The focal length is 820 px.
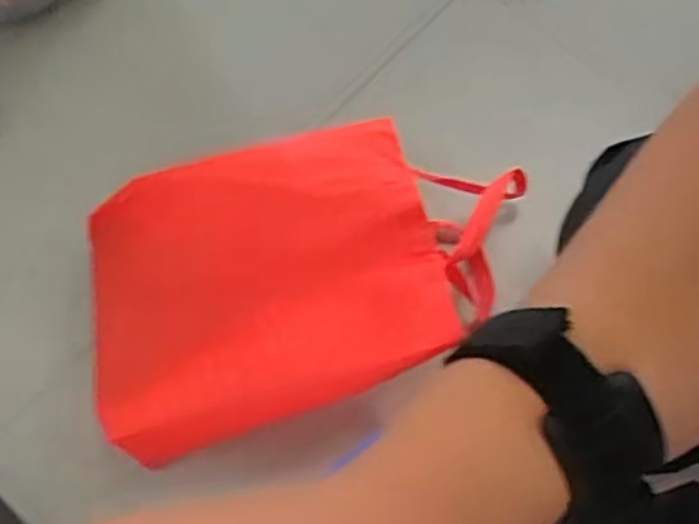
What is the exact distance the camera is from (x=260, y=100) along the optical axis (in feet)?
4.551

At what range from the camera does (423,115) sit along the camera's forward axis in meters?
1.112

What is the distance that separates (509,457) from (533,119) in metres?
0.993

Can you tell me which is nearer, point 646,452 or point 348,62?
point 646,452

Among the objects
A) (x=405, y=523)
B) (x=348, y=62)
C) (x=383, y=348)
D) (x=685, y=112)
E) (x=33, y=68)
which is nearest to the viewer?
(x=405, y=523)

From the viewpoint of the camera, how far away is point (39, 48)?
1.139 meters

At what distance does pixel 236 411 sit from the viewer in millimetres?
793

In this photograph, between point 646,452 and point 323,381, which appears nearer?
point 646,452

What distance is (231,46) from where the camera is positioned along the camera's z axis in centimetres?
131.9

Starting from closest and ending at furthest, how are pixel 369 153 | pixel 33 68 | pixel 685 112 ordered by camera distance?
pixel 685 112, pixel 369 153, pixel 33 68

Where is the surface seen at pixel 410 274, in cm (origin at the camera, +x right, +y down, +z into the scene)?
(6.3, 1.2, 82.7)

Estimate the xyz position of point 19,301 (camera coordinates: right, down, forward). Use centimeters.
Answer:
(-39.0, 4.7, 98.6)

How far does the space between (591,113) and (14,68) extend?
2.654ft

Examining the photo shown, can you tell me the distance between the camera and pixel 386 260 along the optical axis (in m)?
0.840

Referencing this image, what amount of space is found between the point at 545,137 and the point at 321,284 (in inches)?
19.57

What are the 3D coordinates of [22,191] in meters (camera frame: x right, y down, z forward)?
(-0.435, -0.093, 1.111)

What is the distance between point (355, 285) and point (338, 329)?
5.3cm

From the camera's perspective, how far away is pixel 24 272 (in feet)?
3.330

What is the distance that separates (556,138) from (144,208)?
60.1 cm

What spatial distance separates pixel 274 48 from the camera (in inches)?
53.58

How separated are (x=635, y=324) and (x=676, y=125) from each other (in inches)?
4.07

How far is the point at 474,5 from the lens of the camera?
1086mm

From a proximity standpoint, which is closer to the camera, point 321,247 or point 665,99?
point 321,247
